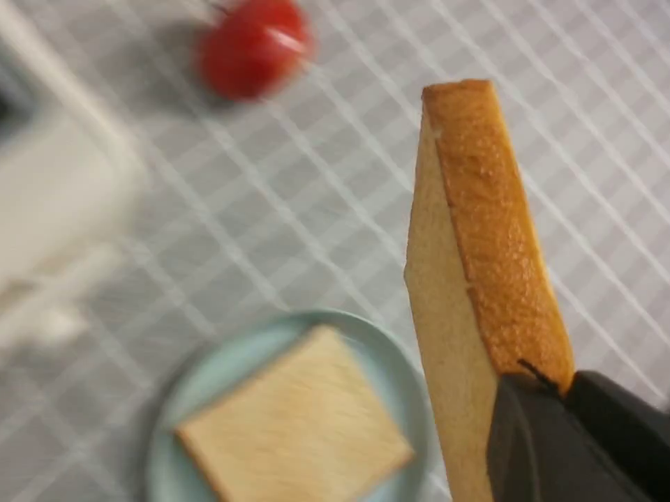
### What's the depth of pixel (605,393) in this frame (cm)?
Pixel (605,393) sits about 10.4 cm away.

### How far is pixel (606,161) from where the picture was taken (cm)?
It's roughly 63.0 cm from the lens.

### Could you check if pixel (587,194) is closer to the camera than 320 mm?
No.

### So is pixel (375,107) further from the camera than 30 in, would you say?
No.

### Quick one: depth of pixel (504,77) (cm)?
Close to 62.2 cm.

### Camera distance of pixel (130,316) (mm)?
It's roughly 424 mm from the lens.

